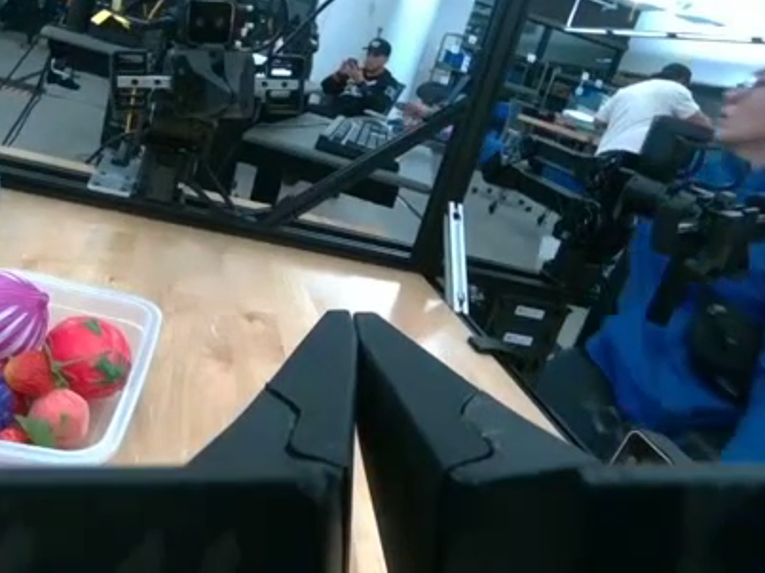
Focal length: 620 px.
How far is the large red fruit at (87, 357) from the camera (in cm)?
35.7
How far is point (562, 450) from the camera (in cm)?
6.1
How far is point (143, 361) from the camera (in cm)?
37.1
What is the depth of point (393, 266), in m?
0.825
